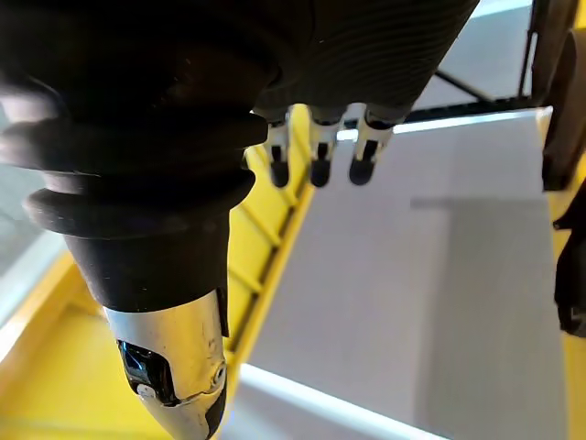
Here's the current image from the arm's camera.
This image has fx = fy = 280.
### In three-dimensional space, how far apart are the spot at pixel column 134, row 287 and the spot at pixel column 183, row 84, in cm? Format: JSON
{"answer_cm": 4.7}

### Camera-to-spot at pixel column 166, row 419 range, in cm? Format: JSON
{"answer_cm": 9.4}

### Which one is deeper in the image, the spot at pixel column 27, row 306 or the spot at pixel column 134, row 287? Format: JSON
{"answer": "spot at pixel column 27, row 306"}

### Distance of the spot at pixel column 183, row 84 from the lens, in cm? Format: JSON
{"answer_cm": 5.0}

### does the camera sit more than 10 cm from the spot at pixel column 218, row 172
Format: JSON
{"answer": false}

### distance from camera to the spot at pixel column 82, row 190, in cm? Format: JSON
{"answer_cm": 5.3}

